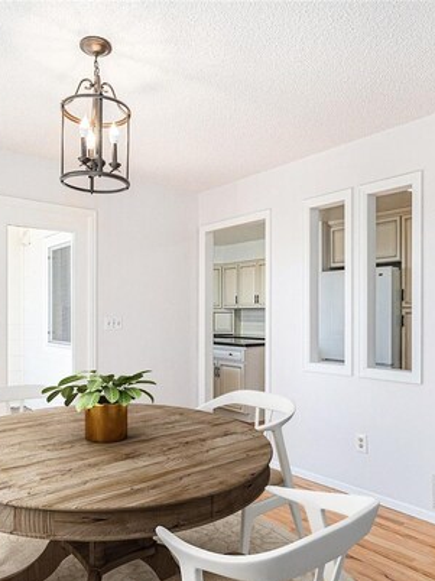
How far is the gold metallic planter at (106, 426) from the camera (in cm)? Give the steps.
Edge pixels: (84, 423), (128, 423)
Physical span ≈ 17.1 cm
Apparent span = 128 − 84 = 44 px
Focal length ≈ 470 px
Depth = focal length × physical span / apparent span = 470 × 17.1 / 44 = 182.7 cm
